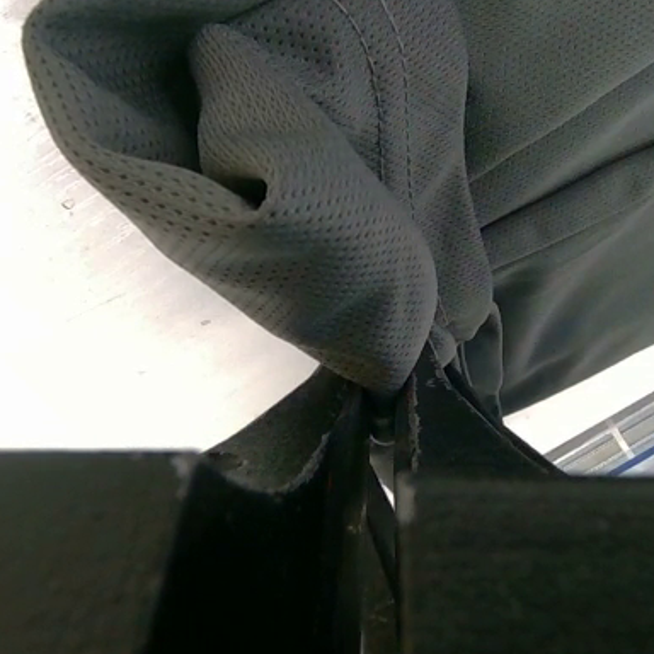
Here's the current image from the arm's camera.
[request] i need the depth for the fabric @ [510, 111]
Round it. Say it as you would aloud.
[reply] Fourteen centimetres.
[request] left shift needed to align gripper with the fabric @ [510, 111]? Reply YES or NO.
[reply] NO.
